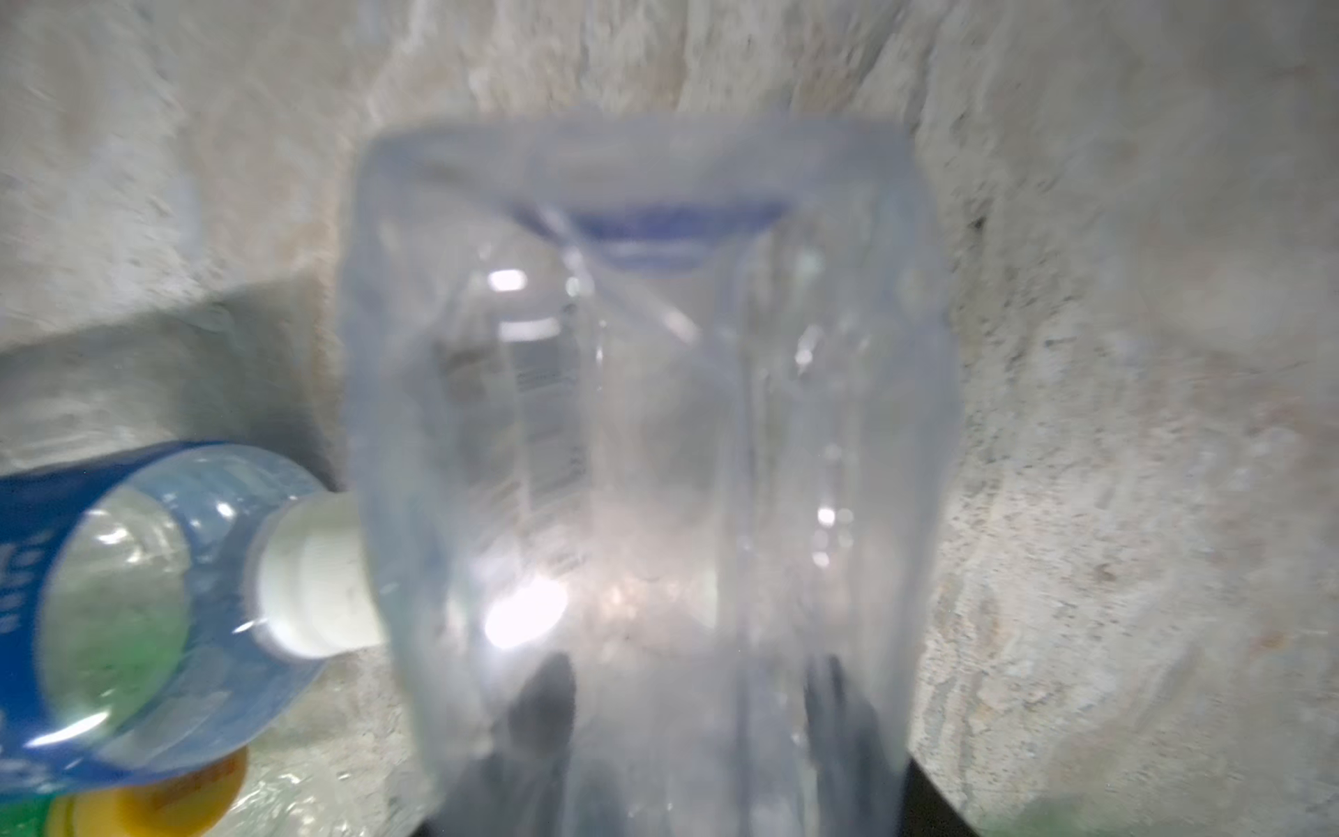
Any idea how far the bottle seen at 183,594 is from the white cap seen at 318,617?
Roughly 1 in.
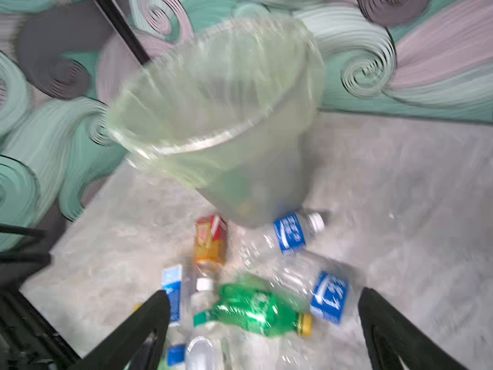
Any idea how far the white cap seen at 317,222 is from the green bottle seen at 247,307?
Roughly 7 in.
